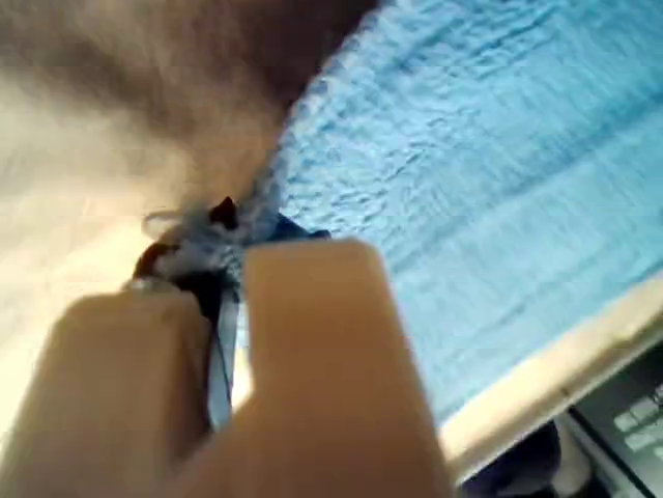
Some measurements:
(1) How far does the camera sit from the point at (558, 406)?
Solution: about 58.1 centimeters
